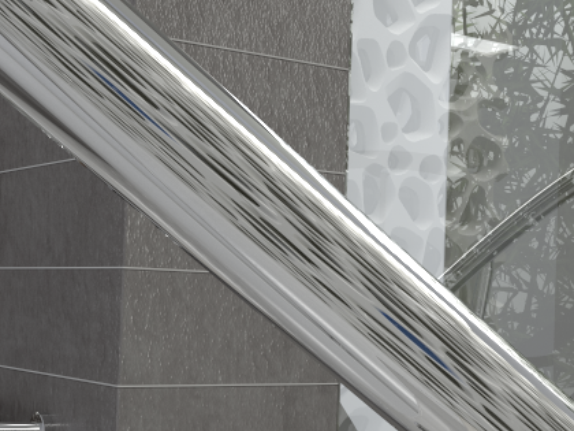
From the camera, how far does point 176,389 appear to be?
1.40 m

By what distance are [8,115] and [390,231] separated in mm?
550

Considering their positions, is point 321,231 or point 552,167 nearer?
point 321,231

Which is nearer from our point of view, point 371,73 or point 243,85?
point 243,85

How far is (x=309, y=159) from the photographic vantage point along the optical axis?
4.97 ft

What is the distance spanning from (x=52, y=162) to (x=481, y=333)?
1119 mm

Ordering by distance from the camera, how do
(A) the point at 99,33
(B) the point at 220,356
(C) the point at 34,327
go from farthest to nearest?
(C) the point at 34,327 > (B) the point at 220,356 > (A) the point at 99,33

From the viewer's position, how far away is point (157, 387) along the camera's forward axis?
1382 millimetres

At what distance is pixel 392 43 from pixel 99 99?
119cm

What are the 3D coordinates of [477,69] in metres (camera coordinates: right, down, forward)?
(0.26, -0.20, 1.69)

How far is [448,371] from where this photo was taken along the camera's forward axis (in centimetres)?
48

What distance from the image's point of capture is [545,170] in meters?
1.76

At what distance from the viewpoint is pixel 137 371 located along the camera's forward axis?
1.37 metres

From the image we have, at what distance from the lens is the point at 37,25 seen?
437mm

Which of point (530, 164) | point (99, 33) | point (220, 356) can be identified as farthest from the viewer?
point (530, 164)

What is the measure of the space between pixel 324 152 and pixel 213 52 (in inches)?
7.7

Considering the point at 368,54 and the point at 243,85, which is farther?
the point at 368,54

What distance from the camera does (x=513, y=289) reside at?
171 cm

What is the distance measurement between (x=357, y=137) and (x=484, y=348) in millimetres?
1080

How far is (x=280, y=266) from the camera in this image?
0.47m

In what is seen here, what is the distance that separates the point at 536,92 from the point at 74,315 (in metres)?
0.74

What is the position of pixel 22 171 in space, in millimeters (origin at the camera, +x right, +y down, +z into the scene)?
(-354, -58, 1625)

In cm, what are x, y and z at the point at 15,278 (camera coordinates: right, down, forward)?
(-36, 8, 162)
